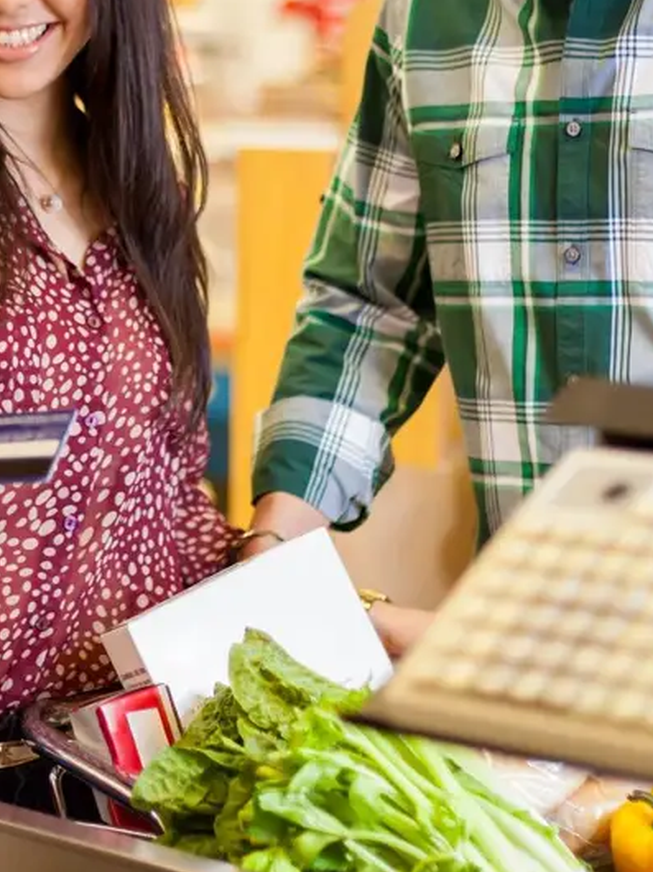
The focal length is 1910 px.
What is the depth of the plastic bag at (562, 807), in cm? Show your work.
Opposite edges: (481, 754), (631, 793)
Physical size ≈ 14.8 cm
Apparent size = √((631 − 481)² + (793 − 754)²) = 155 px
Depth = focal length × physical size ÷ apparent size = 1910 × 14.8 ÷ 155 = 182.4 cm
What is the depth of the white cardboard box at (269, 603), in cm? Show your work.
Opposite edges: (123, 687), (352, 580)
Physical size ≈ 23.5 cm
Apparent size = √((352 − 123)² + (687 − 580)²) = 253 px
Depth = focal length × physical size ÷ apparent size = 1910 × 23.5 ÷ 253 = 177.4 cm
